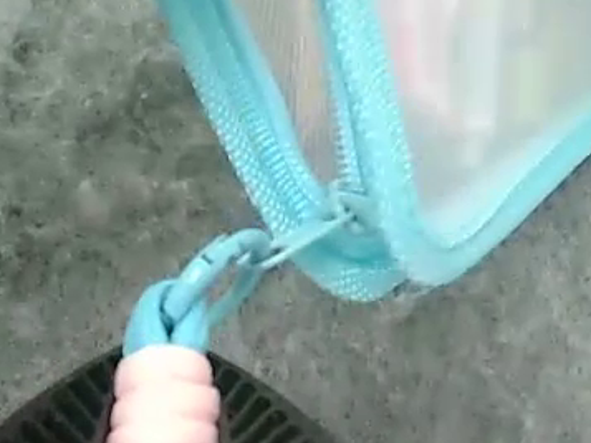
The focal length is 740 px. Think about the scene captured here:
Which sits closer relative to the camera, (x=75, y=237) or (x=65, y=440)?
(x=65, y=440)

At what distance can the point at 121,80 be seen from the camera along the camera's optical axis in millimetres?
227

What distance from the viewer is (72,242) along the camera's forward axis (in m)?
0.215

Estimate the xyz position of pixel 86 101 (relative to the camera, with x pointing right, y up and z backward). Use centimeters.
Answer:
(-6.3, 3.7, -22.3)

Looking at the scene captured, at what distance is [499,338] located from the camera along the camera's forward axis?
0.830 feet

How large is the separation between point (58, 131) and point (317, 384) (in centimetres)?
11.1

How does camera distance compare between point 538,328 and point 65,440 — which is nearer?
point 65,440

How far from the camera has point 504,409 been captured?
250 mm

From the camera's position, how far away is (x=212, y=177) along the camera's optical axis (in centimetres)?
23.2

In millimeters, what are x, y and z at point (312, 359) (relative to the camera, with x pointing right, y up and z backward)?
(5, -43, -232)

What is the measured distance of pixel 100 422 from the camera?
109 millimetres

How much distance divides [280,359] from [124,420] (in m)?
0.122

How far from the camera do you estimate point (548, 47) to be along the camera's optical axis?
26.8 cm

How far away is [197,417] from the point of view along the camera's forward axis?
11.2cm

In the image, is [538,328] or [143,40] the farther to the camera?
[538,328]

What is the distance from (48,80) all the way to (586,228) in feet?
0.612

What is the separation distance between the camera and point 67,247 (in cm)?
21.5

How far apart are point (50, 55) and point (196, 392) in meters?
0.145

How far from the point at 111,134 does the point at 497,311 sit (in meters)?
0.138

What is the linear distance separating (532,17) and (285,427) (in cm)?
20.3

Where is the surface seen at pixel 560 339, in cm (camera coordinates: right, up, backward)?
(8.8, -4.0, -26.0)

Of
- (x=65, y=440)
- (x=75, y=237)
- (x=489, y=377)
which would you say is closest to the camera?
(x=65, y=440)

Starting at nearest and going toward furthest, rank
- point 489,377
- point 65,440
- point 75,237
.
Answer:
point 65,440, point 75,237, point 489,377
